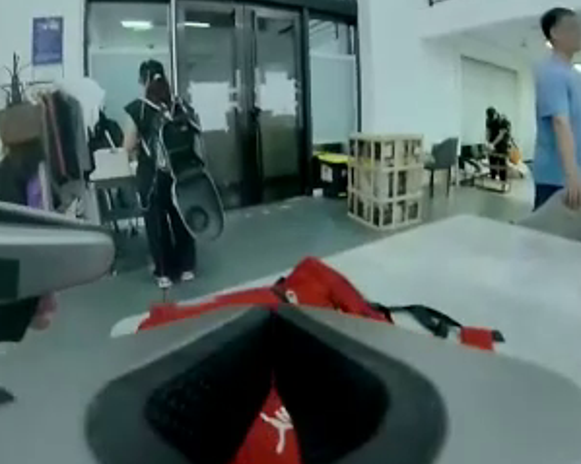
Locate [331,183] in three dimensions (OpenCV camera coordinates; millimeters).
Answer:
(513, -594, 3624)

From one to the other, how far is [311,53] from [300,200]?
6.240ft

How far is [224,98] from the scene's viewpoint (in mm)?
2919

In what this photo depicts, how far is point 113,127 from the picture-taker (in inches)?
85.02

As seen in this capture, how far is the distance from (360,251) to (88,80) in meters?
2.578

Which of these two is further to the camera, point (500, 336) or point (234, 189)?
point (234, 189)

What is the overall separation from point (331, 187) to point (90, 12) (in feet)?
10.972

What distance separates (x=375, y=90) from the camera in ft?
11.176

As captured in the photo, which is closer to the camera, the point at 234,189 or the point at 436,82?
the point at 234,189

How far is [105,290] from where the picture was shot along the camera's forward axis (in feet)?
5.980

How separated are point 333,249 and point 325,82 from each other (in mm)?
2320

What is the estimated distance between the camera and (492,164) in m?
4.308

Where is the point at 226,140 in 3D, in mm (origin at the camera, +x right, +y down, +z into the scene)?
(-713, -997, 3093)

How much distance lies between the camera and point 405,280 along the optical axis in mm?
650

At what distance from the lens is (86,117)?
1979mm

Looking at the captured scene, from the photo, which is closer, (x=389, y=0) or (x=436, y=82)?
(x=389, y=0)

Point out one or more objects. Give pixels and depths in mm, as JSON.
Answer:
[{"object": "bag", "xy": [309, 294], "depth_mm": 449}]

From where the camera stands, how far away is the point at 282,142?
3.431 meters
